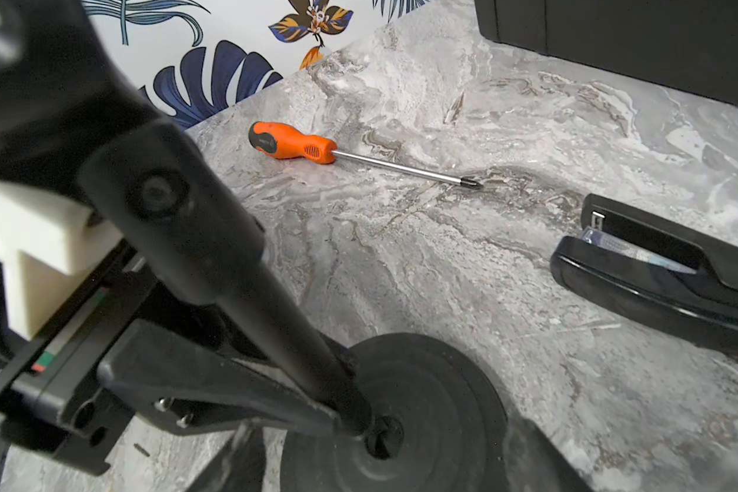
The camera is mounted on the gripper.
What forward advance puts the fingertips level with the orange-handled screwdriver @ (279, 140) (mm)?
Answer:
Approximately 325 mm.
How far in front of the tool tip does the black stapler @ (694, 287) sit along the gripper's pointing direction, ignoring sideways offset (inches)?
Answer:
It's 3.4 in.
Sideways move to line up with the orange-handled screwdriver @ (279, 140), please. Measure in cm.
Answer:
Around 11.4 cm to the left.
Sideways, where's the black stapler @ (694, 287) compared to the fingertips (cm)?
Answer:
Estimate: 13.8 cm to the right.
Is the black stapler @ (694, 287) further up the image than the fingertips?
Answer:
Yes.
